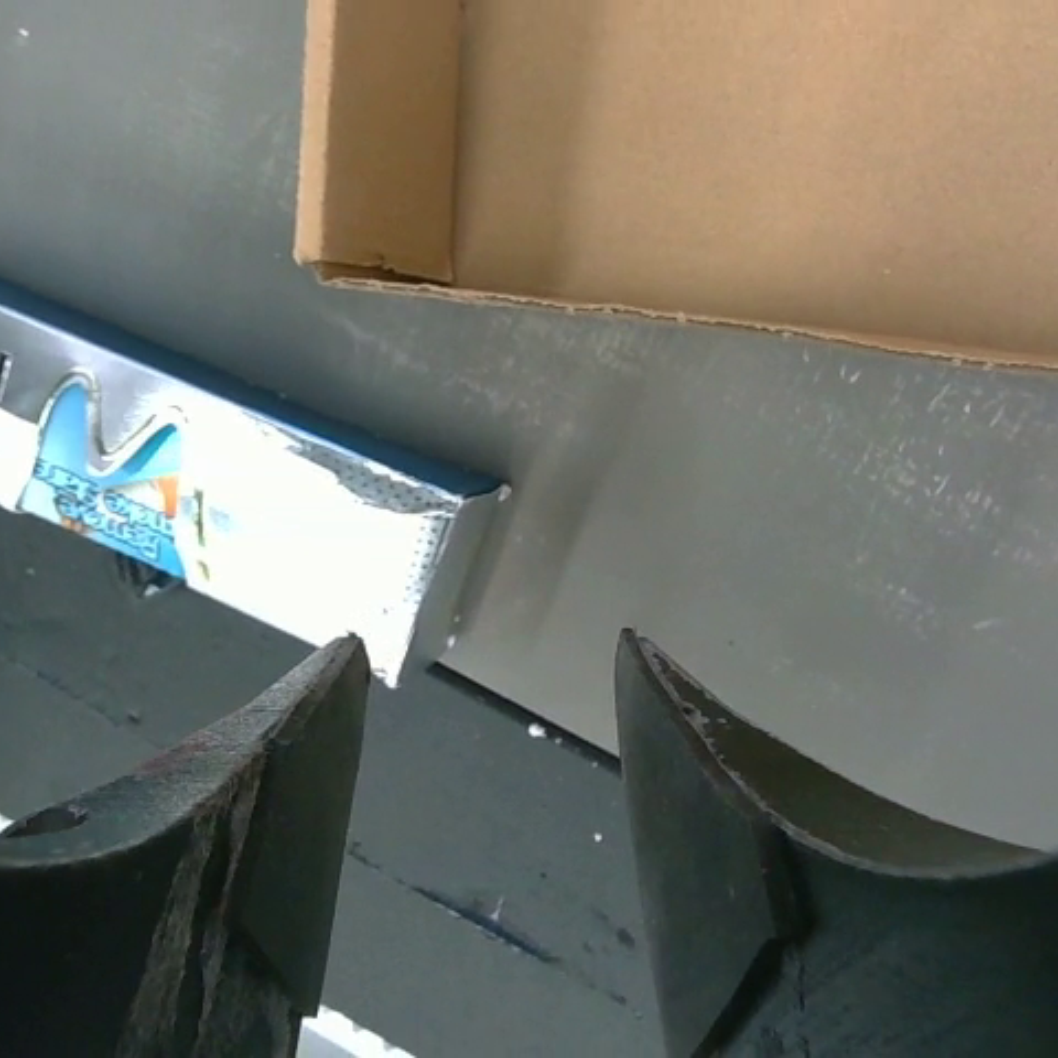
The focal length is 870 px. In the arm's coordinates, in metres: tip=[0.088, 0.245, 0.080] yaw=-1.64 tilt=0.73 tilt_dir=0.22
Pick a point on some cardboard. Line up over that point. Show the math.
Cardboard: at (979, 181)
Going straight down, the gripper lands at: (564, 566)
Gap right in the image ≈ 0.086 m
Gap up in the image ≈ 0.087 m
Image right, in the arm's axes = (cos(yaw), sin(yaw)) = (cos(-1.64), sin(-1.64)) = (-0.069, -0.998)
Image up, in the arm's axes = (-sin(yaw), cos(yaw)) = (0.998, -0.069)
Move = gap right × image right + gap up × image up = 0.086 × (-0.069, -0.998) + 0.087 × (0.998, -0.069) = (0.081, -0.092) m
New position = tip + move = (0.088, 0.245) + (0.081, -0.092) = (0.169, 0.153) m
Length of the move = √(0.081² + (-0.092)²) = 0.123 m
Lined up already (within 0.02 m)? 0.123 ≥ 0.02, so no
